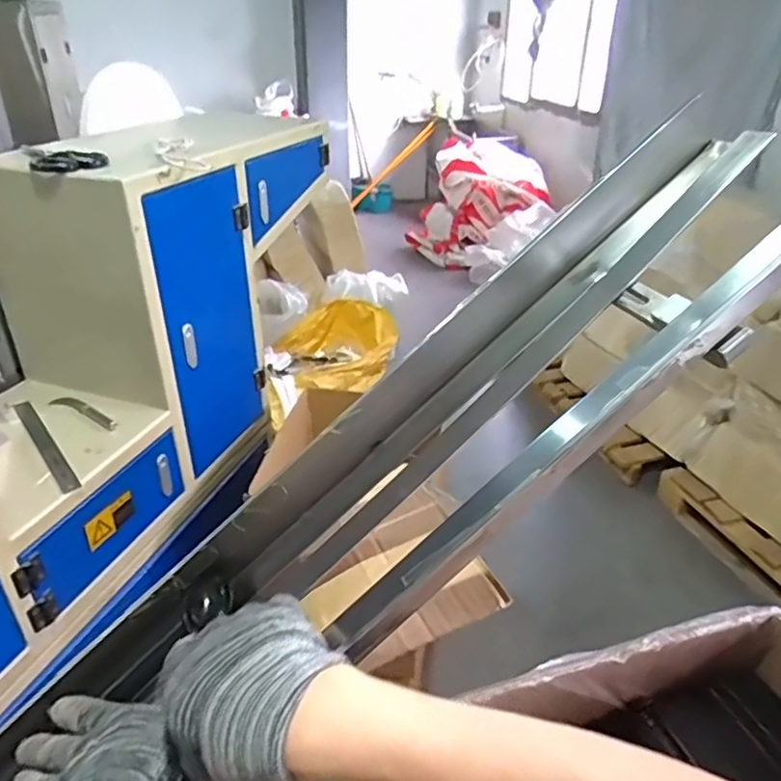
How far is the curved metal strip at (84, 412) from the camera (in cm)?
118.3
